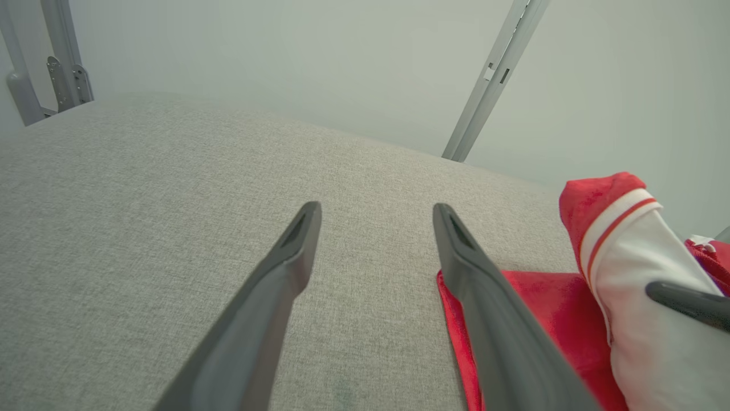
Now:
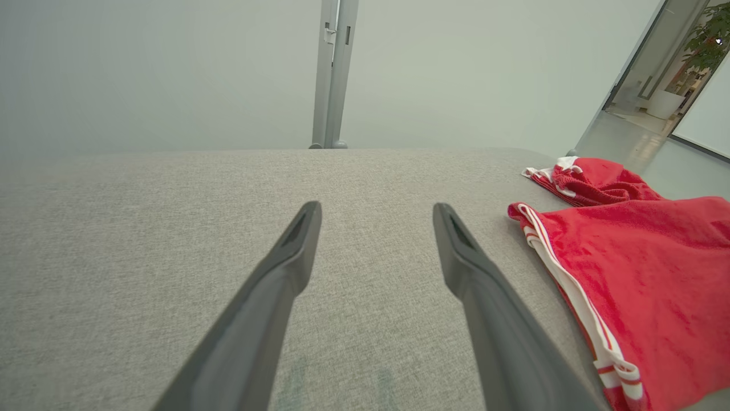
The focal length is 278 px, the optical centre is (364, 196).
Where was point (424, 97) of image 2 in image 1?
[556, 145]
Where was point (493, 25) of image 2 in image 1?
[650, 94]
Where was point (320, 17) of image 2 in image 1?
[488, 55]
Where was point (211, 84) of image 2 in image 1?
[382, 93]
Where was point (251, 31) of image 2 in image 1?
[428, 59]
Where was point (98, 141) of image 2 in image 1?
[290, 114]
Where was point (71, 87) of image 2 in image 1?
[290, 72]
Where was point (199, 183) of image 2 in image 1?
[393, 163]
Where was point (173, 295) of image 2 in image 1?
[394, 223]
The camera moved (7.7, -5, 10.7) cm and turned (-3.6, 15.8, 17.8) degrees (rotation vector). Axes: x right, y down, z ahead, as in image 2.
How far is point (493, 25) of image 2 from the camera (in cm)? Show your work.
Match in image 1: (650, 94)
Lens distortion: too large to triangulate
Depth ≈ 69.4 cm
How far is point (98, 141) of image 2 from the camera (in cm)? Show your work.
Match in image 1: (290, 114)
Lens distortion: too large to triangulate
Depth ≈ 51.6 cm
